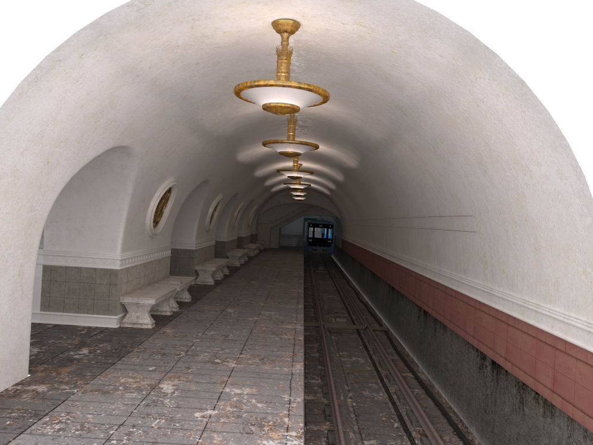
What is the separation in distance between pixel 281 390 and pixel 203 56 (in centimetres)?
397

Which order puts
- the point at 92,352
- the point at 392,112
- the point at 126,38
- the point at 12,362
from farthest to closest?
1. the point at 392,112
2. the point at 92,352
3. the point at 12,362
4. the point at 126,38

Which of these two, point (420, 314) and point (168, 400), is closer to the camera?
point (168, 400)

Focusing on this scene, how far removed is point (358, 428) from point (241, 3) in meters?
6.18

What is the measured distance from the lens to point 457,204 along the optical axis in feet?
25.8

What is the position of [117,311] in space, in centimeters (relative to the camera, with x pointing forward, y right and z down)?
(869, -299, 148)

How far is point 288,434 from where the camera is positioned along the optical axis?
15.6 ft

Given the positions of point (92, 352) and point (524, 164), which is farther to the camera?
point (92, 352)

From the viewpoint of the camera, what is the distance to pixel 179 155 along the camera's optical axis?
31.3ft

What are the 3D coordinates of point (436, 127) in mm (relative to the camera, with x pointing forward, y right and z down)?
(6760, 1821, -1234)

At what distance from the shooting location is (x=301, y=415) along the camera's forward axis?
5.24 m

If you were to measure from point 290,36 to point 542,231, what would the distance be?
342 cm

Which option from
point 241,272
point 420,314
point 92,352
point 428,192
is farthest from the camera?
point 241,272

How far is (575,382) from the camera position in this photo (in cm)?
475

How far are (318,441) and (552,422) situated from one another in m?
3.06

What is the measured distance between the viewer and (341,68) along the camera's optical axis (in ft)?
21.9

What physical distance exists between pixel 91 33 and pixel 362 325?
11969 millimetres

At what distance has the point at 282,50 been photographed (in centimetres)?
538

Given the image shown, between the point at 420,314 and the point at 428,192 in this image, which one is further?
the point at 420,314

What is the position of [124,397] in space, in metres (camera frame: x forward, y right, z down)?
(5.44, -1.80, 1.83)

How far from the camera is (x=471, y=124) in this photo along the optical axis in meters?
5.76

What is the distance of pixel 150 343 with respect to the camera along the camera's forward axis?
25.5 feet

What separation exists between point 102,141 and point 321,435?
4905 mm
